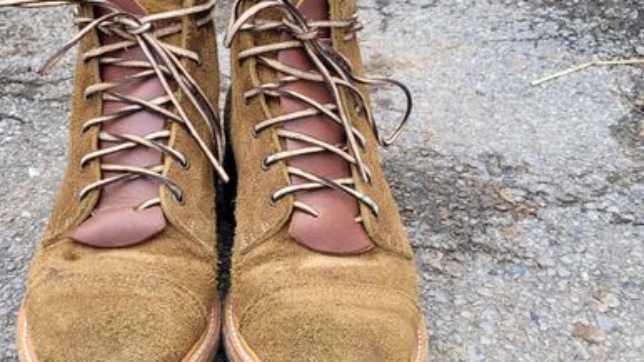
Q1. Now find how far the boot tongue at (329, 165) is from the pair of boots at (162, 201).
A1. Approx. 4.1 in

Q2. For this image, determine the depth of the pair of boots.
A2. Approx. 28.5 in

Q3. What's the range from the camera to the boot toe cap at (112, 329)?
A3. Approx. 26.1 in

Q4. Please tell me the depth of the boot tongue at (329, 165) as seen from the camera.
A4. Approx. 29.1 in

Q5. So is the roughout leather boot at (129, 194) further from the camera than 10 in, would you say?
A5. Yep

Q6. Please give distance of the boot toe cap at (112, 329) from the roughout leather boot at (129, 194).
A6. Approx. 4.0 in

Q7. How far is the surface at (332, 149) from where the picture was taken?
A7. Approx. 29.1 in

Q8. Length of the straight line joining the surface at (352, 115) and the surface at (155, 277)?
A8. Approx. 6.8 in

